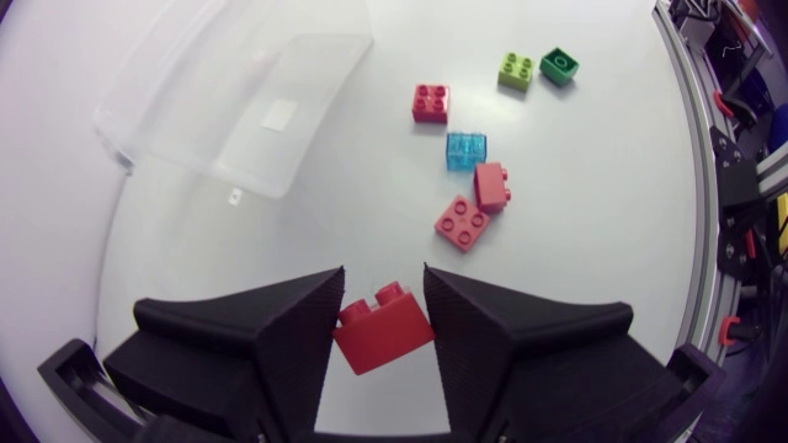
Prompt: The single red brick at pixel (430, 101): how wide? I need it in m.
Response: about 0.031 metres

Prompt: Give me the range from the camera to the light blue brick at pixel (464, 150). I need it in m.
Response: about 0.203 metres

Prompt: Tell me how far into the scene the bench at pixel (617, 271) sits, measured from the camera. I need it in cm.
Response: about 17.0 centimetres

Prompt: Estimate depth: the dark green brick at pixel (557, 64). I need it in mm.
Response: about 216 millimetres

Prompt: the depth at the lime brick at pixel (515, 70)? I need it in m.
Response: about 0.225 metres

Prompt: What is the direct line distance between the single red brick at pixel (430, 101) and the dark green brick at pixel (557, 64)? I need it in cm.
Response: about 14.3 centimetres

